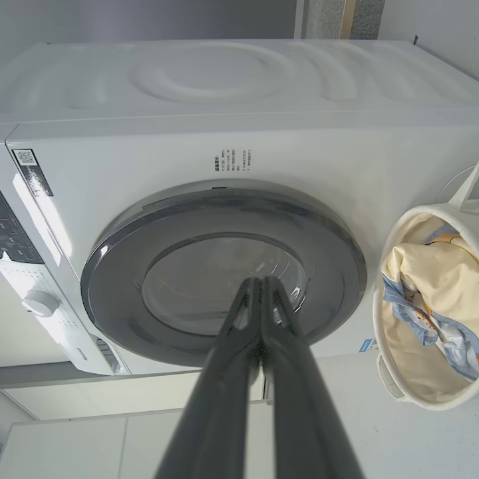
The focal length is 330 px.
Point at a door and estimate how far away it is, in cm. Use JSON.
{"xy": [118, 267], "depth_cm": 50.3}
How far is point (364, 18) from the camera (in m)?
0.906
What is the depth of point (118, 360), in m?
0.752
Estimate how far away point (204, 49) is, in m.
0.691
